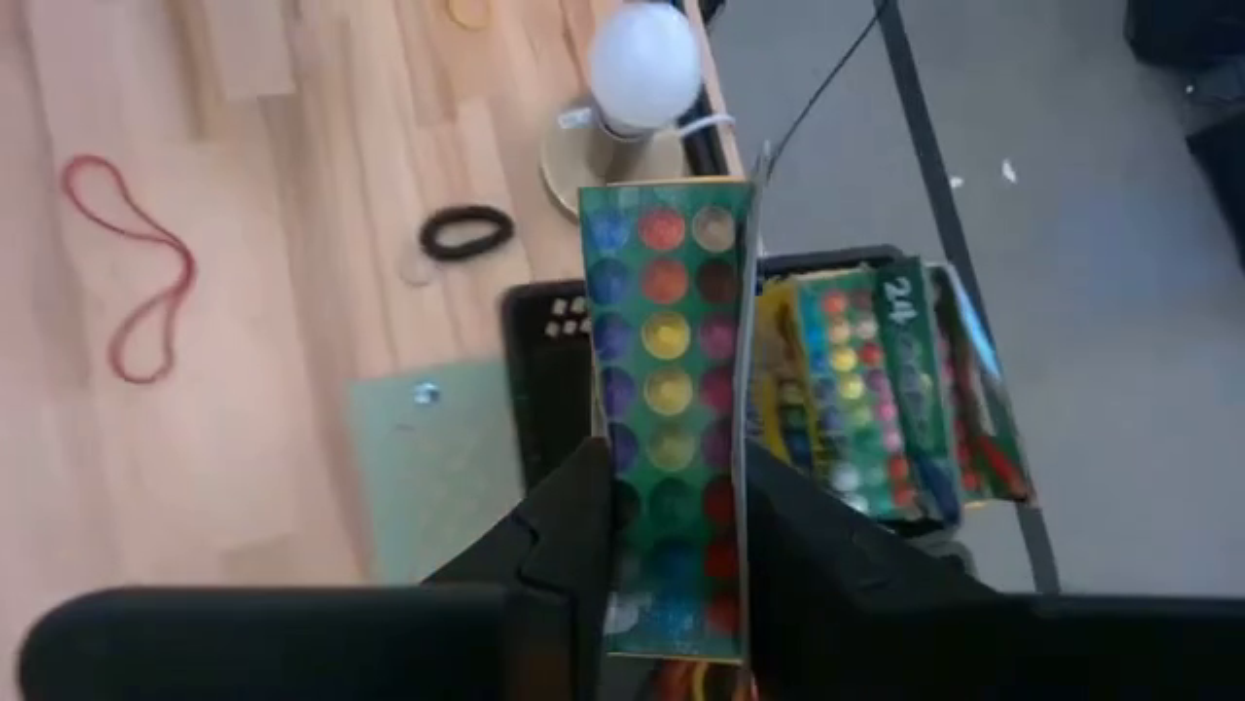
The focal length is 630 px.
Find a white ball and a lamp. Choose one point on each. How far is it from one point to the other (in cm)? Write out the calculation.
White ball: at (646, 49), depth ≈ 29.8 cm
Lamp: at (611, 145), depth ≈ 37.2 cm
Offset in the image plane ≈ 2.7 cm
Depth offset = 37.2 − 29.8 = 7.4 cm
Total distance = √(offset in the image plane² + depth offset²) = √(2.7² + 7.4²) = 7.9 cm
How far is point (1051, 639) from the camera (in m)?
0.035
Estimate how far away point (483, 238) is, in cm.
40.7
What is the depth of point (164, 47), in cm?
38.4
